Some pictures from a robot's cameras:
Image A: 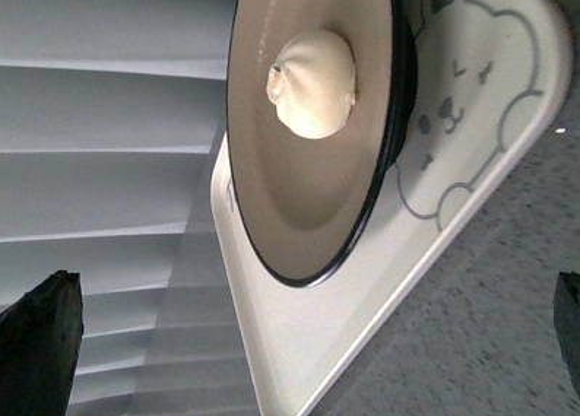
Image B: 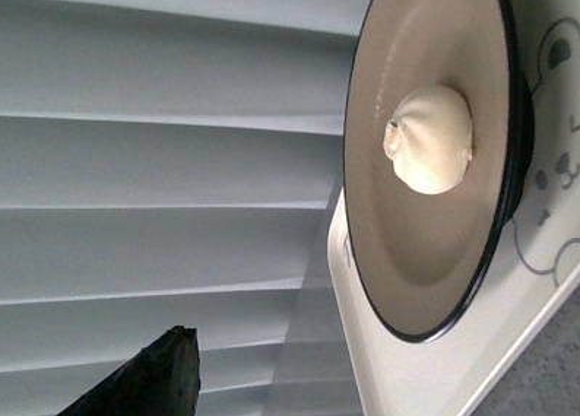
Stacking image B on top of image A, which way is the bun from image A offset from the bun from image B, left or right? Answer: Left.
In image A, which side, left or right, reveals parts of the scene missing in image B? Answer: Right.
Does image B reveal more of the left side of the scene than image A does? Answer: Yes.
